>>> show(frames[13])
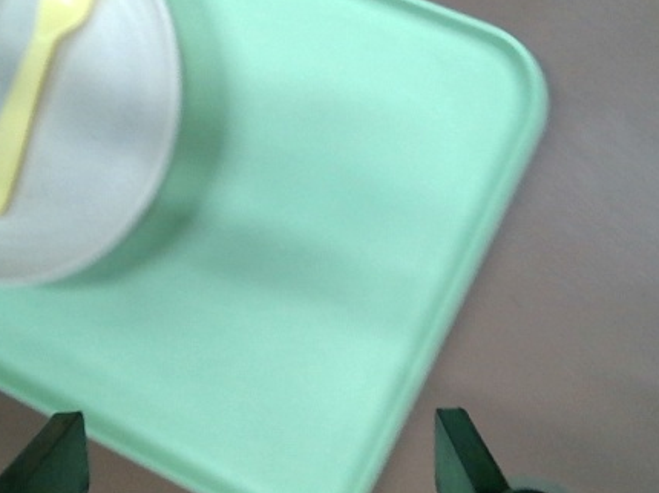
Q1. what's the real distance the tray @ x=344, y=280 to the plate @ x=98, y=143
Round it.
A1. ~14 cm.

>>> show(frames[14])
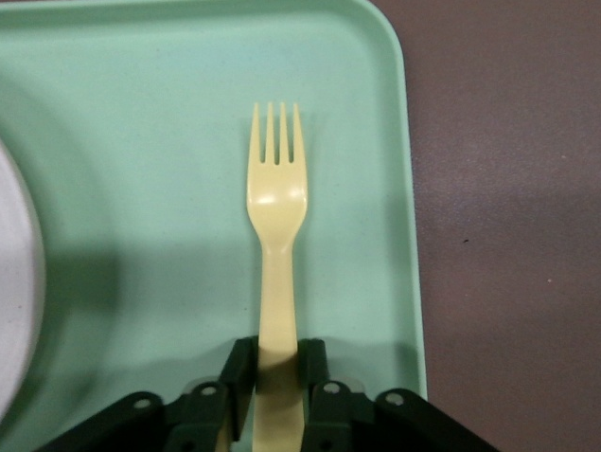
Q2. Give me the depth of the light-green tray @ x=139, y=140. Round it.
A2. ~16 cm.

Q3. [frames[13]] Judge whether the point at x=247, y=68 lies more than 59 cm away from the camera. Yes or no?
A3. No.

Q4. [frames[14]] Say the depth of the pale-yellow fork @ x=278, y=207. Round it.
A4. ~15 cm.

